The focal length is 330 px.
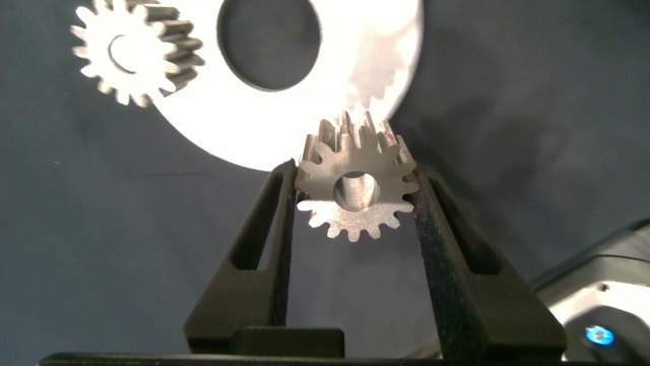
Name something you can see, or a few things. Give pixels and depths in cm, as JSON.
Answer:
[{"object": "smaller gear", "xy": [354, 188], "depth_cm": 12.4}, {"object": "white disc", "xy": [376, 61], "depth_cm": 15.9}]

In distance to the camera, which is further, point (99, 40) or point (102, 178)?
point (102, 178)

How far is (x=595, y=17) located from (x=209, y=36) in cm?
18.2

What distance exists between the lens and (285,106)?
0.170m

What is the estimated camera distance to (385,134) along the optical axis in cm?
11.2

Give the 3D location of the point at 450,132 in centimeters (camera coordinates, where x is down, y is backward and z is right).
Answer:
(-2.7, -18.1, 6.9)

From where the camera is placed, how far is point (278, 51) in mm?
161

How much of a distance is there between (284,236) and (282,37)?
11.1 cm

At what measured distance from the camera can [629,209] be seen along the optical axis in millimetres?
201

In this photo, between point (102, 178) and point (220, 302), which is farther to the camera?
point (102, 178)

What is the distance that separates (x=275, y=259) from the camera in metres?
0.078

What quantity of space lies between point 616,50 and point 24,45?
11.55 inches

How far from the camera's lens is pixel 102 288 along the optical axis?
0.241 metres

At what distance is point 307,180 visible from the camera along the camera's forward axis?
0.353ft

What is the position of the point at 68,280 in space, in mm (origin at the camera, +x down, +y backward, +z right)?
(71, -239, -187)

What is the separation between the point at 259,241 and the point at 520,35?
0.157m

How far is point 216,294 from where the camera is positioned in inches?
2.77

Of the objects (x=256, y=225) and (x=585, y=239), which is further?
(x=585, y=239)
